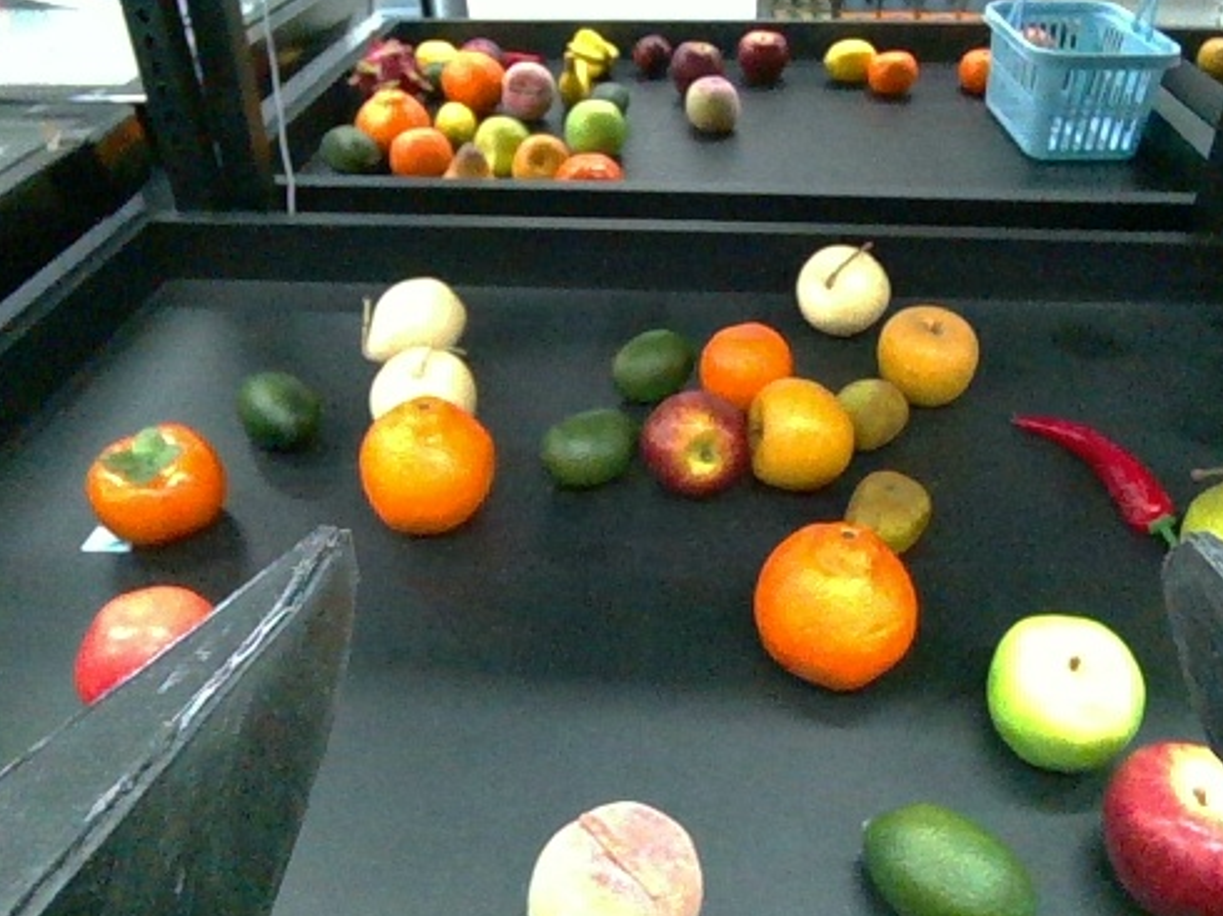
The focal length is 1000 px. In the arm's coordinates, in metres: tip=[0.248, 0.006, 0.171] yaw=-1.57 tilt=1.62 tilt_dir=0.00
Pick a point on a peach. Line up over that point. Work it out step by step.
Peach: at (615, 867)
Spot straight below the gripper: below the image
Error right in the image ≈ -0.041 m
Error up in the image ≈ 0.208 m
Image right, in the arm's axes = (cos(yaw), sin(yaw)) = (cos(-1.57), sin(-1.57)) = (0.001, -1.000)
Image up, in the arm's axes = (-sin(yaw), cos(yaw)) = (1.000, 0.001)
Move = error right · image right + error up · image up = -0.041 · (0.001, -1.000) + 0.208 · (1.000, 0.001) = (0.208, 0.041) m
Target = tip + move = (0.248, 0.006) + (0.208, 0.041) = (0.456, 0.047) m
Length of the move = √(0.208² + 0.041²) = 0.212 m
Lined up before the move (within 0.02 m)? 0.212 ≥ 0.02, so no
